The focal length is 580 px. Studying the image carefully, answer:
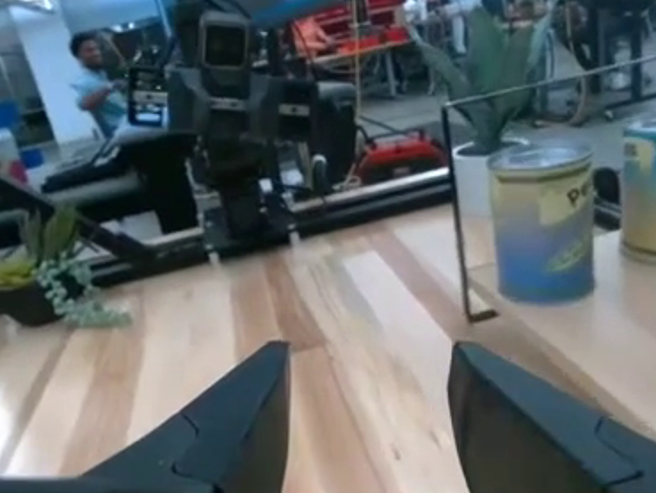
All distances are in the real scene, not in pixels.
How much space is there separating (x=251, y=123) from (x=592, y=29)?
4461 millimetres

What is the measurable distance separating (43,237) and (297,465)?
0.472 meters

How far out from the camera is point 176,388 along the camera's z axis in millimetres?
475

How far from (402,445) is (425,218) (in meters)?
0.448

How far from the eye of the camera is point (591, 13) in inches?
166.11

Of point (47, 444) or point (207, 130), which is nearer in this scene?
point (47, 444)

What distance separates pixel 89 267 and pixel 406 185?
1.502 feet

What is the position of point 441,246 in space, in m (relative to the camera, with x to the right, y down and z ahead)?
(0.132, 0.001, 0.662)

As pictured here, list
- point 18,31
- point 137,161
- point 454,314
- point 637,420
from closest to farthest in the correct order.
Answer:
point 637,420 < point 454,314 < point 137,161 < point 18,31

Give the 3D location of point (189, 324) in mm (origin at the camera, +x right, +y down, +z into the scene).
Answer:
(-145, 82, 591)

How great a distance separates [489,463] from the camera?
8.3 cm

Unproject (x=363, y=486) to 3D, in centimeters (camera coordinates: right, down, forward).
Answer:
(2.1, 14.3, 33.2)

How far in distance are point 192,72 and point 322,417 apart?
34.8 cm

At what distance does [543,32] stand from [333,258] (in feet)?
1.171

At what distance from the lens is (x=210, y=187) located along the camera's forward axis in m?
0.740

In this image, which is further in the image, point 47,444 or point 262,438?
point 47,444

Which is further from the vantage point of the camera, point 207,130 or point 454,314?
point 207,130

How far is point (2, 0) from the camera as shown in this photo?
3734 mm

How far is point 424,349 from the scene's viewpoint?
0.462 meters

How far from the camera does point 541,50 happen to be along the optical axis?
676mm

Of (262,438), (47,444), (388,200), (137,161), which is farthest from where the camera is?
(137,161)

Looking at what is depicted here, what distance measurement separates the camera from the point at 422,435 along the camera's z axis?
14.40 inches

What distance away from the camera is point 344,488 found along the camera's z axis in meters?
0.334
